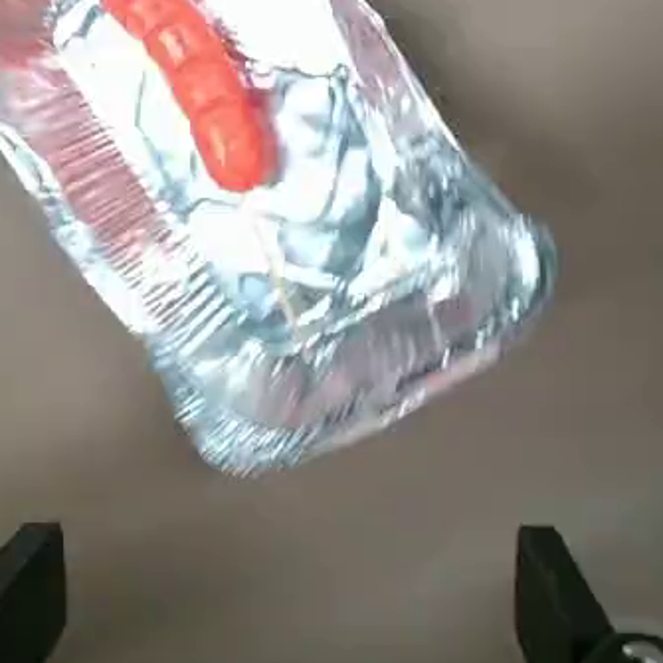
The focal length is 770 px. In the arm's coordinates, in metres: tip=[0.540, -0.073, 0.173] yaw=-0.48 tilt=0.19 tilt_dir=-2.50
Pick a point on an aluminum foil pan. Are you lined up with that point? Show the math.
Aluminum foil pan: at (353, 280)
Where the gripper would land: (357, 287)
Gap right in the picture ≈ -0.002 m
Gap up in the picture ≈ 0.004 m
Picture right, in the arm's axes = (cos(yaw), sin(yaw)) = (cos(-0.48), sin(-0.48)) = (0.887, -0.462)
Picture up, in the arm's axes = (-sin(yaw), cos(yaw)) = (0.462, 0.887)
Move = gap right × picture right + gap up × picture up = -0.002 × (0.887, -0.462) + 0.004 × (0.462, 0.887) = (0.000, 0.004) m
New position = tip + move = (0.540, -0.073) + (0.000, 0.004) = (0.540, -0.069) m
Distance to move = √(0.000² + 0.004²) = 0.004 m
Lined up (within 0.02 m)? 0.004 < 0.02, so yes
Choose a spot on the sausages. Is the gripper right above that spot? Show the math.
Sausages: at (185, 72)
Where the gripper would land: (357, 287)
Gap right in the picture ≈ -0.067 m
Gap up in the picture ≈ 0.088 m
Picture right, in the arm's axes = (cos(yaw), sin(yaw)) = (cos(-0.48), sin(-0.48)) = (0.887, -0.462)
Picture up, in the arm's axes = (-sin(yaw), cos(yaw)) = (0.462, 0.887)
Move = gap right × picture right + gap up × picture up = -0.067 × (0.887, -0.462) + 0.088 × (0.462, 0.887) = (-0.019, 0.109) m
New position = tip + move = (0.540, -0.073) + (-0.019, 0.109) = (0.521, 0.036) m
Distance to move = √((-0.019)² + 0.109²) = 0.111 m
Lined up (within 0.02 m)? 0.111 ≥ 0.02, so no
